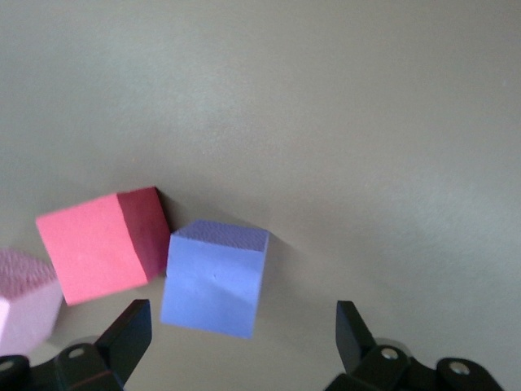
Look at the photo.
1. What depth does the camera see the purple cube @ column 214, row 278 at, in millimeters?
199
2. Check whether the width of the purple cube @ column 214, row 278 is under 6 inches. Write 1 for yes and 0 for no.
1
